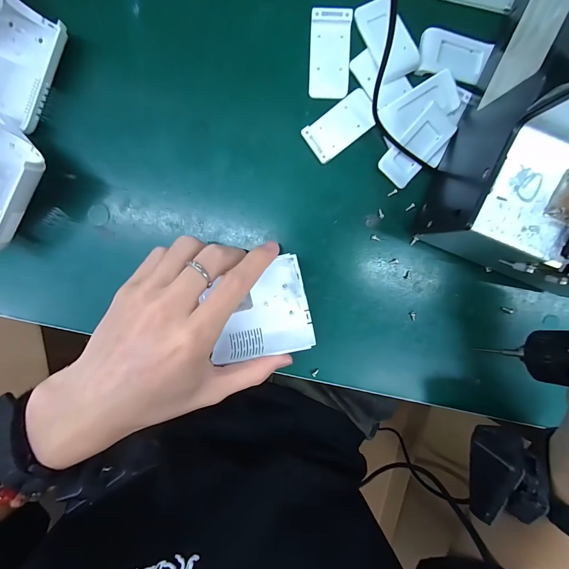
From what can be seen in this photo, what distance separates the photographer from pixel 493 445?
0.199 metres

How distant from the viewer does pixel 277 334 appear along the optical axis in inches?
8.93

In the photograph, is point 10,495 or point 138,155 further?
point 138,155

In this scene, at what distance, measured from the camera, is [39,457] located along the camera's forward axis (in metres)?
0.169

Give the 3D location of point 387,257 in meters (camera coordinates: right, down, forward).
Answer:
(0.081, -0.021, 0.232)

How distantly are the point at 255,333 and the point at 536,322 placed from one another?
22.4cm

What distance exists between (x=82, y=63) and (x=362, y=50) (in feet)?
0.671

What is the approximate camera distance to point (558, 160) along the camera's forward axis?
146 mm

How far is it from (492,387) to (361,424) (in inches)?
7.54

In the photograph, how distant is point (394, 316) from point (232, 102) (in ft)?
0.677

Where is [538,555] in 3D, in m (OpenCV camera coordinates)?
(0.197, 0.211, 0.230)

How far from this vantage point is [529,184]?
14.8 centimetres

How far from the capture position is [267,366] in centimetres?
21.0

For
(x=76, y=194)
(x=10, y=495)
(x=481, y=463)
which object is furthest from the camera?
(x=76, y=194)

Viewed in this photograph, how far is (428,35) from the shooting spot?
0.685ft

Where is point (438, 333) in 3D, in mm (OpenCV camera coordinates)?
(127, 40, 245)

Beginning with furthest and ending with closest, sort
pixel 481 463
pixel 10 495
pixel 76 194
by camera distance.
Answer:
pixel 76 194 > pixel 481 463 > pixel 10 495

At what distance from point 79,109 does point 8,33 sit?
6.4cm

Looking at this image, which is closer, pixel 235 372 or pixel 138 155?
pixel 235 372

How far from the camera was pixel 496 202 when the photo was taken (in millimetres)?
150

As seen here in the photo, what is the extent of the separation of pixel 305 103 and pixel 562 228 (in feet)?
0.582

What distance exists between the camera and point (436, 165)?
0.716ft

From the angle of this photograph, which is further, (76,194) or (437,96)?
(76,194)
